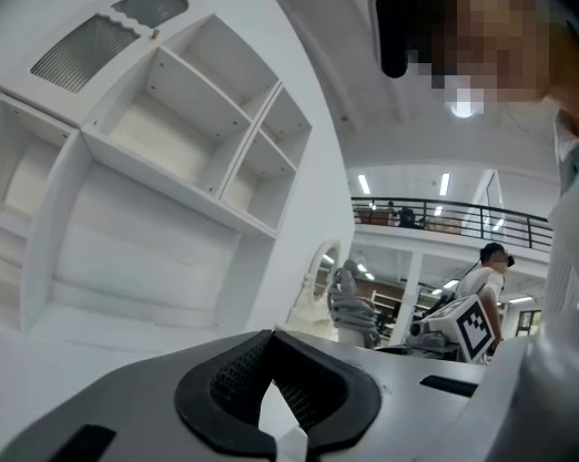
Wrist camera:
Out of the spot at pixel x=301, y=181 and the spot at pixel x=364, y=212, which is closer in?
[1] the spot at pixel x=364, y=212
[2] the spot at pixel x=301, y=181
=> 2
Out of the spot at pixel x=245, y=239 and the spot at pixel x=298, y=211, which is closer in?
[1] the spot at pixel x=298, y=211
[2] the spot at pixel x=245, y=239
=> 2
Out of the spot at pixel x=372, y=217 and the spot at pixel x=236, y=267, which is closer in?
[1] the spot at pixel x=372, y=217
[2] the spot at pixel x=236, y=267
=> 2
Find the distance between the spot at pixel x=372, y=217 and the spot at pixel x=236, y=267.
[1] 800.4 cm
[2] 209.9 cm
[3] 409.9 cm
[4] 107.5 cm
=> 3
